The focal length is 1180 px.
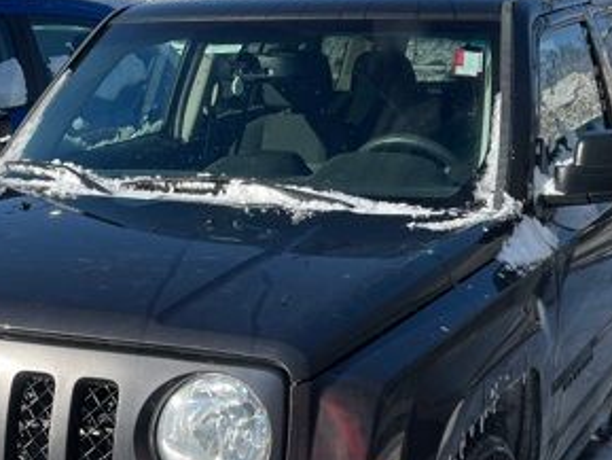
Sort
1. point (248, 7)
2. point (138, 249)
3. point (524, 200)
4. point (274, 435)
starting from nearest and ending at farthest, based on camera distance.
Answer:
point (274, 435)
point (138, 249)
point (524, 200)
point (248, 7)

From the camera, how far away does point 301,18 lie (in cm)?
382

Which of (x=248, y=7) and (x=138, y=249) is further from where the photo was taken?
(x=248, y=7)

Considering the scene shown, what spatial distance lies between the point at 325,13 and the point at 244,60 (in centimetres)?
31

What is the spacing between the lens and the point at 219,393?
7.49ft

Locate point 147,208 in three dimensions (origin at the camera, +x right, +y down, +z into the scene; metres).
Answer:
(-0.43, -0.06, 3.20)

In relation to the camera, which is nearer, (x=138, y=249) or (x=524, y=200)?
(x=138, y=249)

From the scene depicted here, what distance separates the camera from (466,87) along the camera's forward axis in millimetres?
3558

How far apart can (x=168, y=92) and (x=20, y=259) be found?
5.11 ft

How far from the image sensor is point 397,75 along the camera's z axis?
3.61 metres

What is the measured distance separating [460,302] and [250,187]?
0.85 meters

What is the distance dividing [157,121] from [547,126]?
1270mm

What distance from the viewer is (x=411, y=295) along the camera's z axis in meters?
2.58

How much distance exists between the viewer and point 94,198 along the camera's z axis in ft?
10.9

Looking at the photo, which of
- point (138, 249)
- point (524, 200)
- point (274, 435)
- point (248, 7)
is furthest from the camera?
point (248, 7)

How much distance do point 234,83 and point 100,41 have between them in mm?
671

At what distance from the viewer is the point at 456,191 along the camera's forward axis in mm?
3318

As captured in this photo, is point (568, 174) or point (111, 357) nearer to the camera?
point (111, 357)

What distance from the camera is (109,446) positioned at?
2300 mm

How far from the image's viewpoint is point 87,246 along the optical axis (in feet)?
9.08

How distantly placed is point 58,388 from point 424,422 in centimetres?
74

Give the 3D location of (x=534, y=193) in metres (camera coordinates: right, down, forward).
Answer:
(0.63, -0.10, 3.35)

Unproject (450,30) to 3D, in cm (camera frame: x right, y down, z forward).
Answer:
(43, -60, 366)
